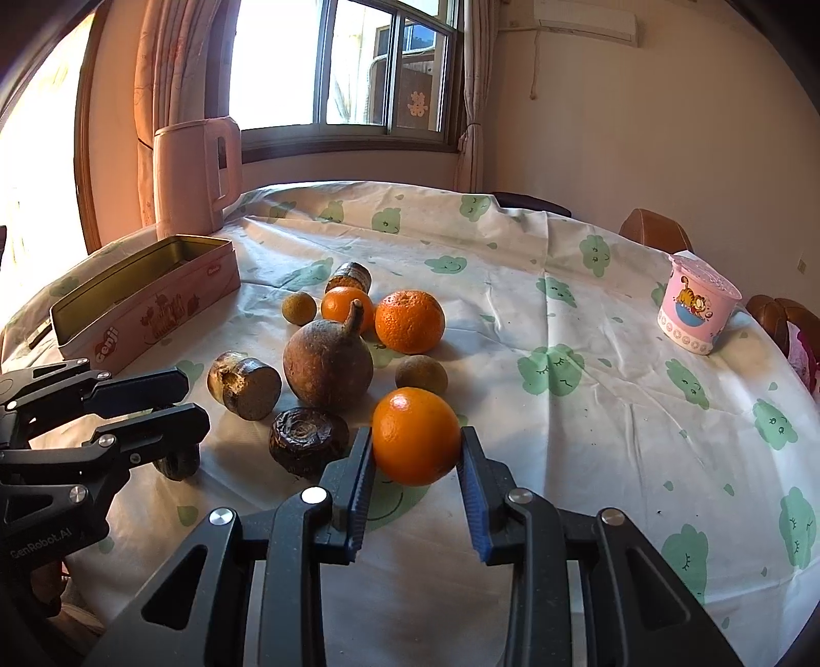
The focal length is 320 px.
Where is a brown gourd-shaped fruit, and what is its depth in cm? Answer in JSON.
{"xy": [326, 359], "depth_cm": 14.4}
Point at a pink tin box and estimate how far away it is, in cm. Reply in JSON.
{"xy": [172, 288], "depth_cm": 20.4}
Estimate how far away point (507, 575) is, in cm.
9.9
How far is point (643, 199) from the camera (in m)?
1.610
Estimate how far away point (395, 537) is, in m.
0.113
